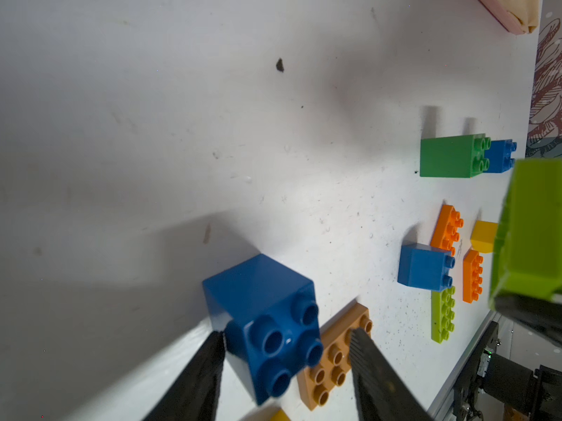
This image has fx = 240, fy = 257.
Move the jaws to point at the small blue brick at 259,291: how far each way?
1. left 0.010 metres, up 0.021 metres 2. left 0.010 metres, down 0.021 metres
1

Is my end effector aligned on the brown brick at 332,360 inside 0.04 metres?
1. No 2. Yes
1

How far ahead of the fingertips is the brown brick at 332,360, measured along the gripper's pointing direction?
1. 0.047 metres 2. 0.081 metres 3. 0.016 metres 4. 0.027 metres
4

